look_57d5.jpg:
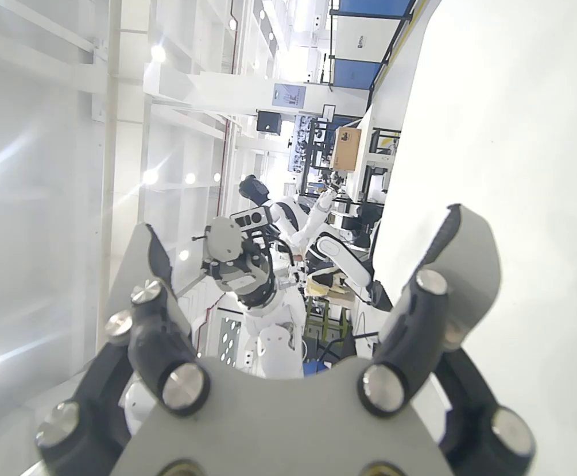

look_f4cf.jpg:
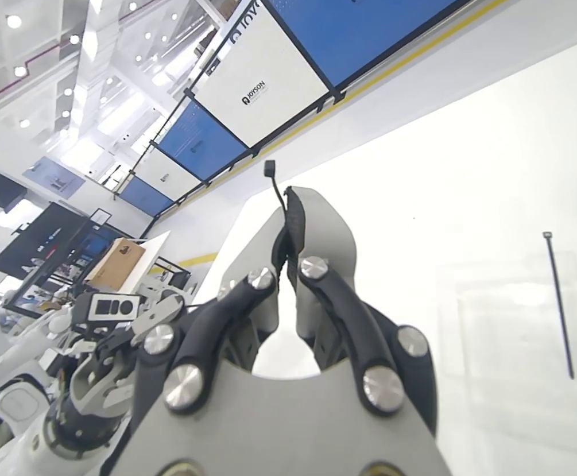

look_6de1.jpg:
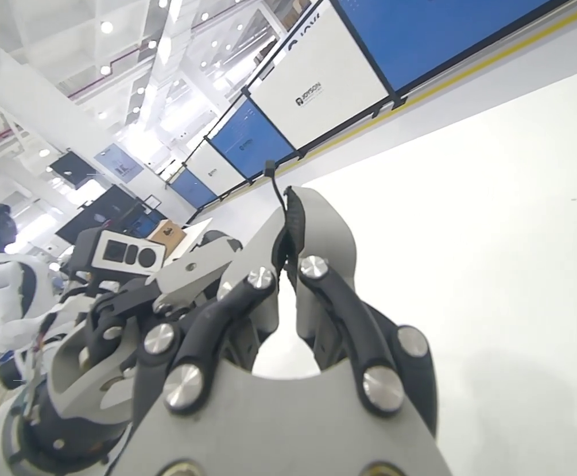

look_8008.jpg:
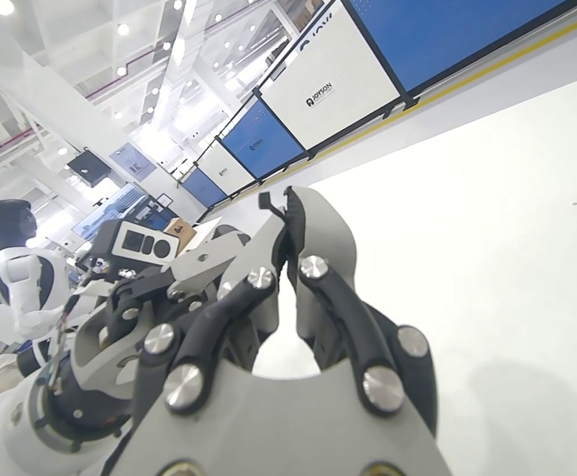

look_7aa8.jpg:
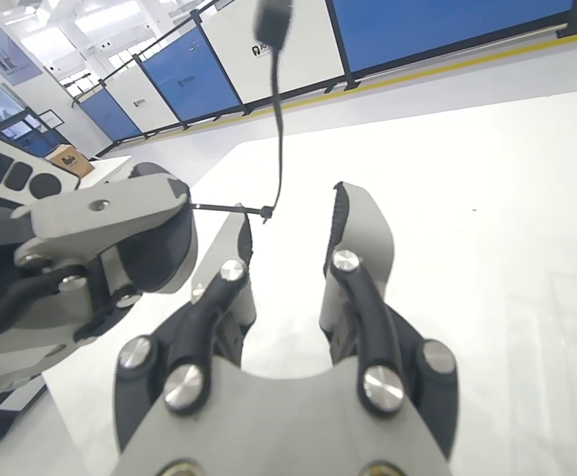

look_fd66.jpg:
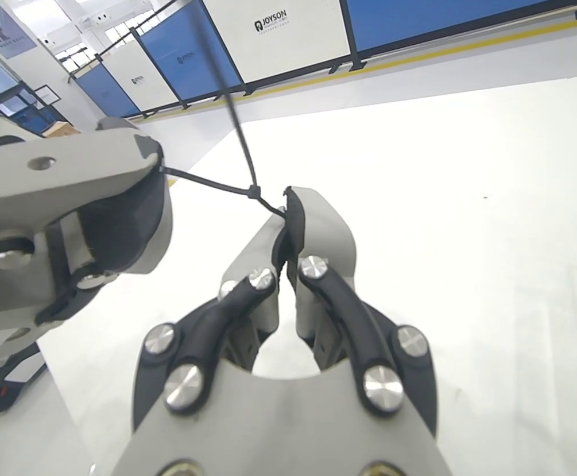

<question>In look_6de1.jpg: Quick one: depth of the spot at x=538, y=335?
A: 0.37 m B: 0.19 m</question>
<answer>B</answer>
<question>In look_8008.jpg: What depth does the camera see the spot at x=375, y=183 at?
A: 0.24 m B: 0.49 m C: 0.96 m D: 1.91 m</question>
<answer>B</answer>
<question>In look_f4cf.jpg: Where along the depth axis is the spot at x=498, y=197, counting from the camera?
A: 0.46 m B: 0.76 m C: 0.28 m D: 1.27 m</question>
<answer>C</answer>
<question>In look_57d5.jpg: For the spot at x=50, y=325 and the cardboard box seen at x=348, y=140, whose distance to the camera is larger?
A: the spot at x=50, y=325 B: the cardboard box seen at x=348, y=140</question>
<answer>A</answer>
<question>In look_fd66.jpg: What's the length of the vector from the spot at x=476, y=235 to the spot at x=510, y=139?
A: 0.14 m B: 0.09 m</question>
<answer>A</answer>
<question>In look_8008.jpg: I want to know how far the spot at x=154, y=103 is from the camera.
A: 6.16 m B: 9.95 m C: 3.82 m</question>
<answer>A</answer>
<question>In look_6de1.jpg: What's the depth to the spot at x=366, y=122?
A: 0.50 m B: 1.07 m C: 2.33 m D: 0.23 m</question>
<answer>C</answer>
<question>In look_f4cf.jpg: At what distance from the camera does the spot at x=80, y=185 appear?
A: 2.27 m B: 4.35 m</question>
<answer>B</answer>
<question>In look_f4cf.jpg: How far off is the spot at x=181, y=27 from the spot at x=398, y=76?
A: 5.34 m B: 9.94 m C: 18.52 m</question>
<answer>A</answer>
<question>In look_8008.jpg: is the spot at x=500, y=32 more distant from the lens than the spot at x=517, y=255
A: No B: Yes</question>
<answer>B</answer>
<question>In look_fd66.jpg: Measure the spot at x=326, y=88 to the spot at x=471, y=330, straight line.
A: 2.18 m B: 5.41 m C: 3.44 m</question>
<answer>A</answer>
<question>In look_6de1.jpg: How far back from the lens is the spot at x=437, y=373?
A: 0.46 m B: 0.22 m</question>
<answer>B</answer>
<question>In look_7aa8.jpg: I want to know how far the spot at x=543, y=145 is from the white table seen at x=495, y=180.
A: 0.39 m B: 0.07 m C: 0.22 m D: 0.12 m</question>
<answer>B</answer>
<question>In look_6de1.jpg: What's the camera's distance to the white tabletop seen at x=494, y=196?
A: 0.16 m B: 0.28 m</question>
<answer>B</answer>
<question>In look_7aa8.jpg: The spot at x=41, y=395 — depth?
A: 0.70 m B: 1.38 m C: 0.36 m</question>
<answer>B</answer>
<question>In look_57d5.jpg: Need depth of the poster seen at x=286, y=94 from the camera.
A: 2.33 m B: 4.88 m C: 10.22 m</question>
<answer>B</answer>
